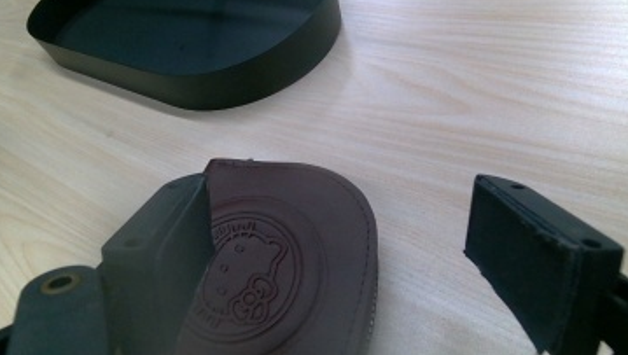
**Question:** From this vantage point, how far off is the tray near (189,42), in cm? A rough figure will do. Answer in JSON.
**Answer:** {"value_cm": 29}

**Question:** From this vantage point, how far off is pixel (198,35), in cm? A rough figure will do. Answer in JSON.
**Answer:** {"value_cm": 29}

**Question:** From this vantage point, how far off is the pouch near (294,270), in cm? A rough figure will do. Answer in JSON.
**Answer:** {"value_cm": 13}

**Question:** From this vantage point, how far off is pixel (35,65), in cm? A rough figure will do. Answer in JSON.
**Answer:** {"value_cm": 33}

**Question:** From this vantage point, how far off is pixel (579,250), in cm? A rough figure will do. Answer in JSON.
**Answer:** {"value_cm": 7}

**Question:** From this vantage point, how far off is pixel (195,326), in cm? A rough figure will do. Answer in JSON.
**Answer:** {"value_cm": 13}

